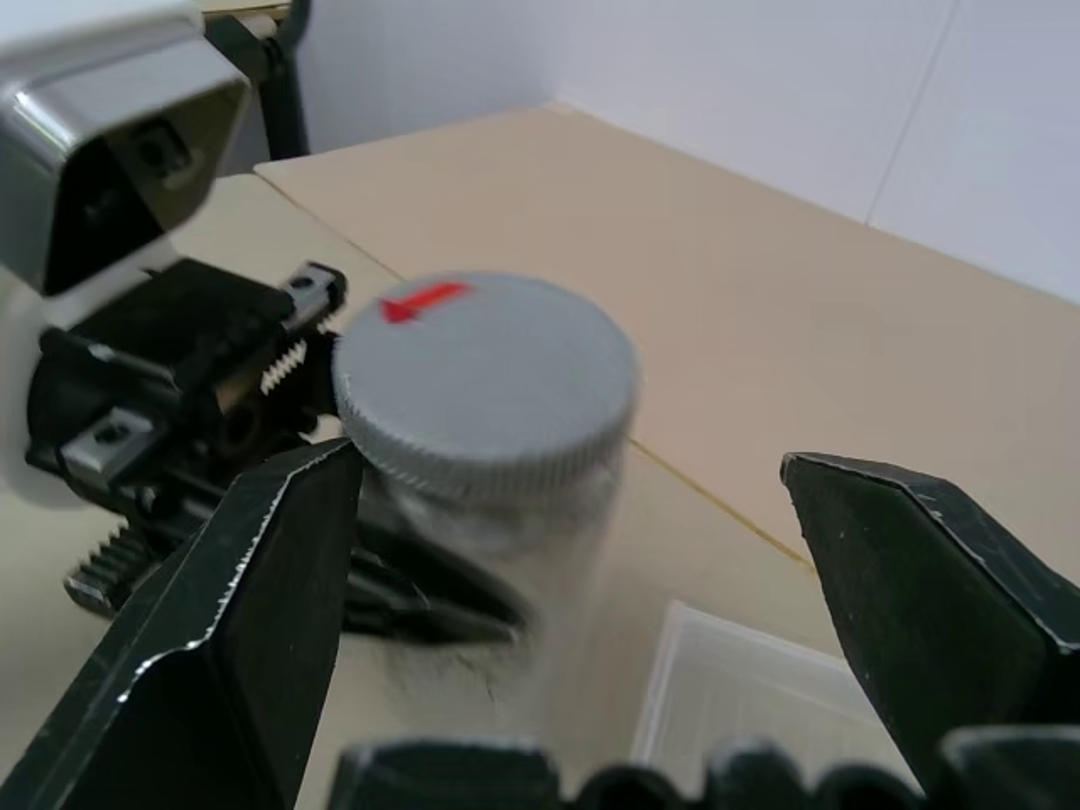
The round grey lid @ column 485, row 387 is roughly 5 cm across.
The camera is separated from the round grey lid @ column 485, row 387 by 10 cm.
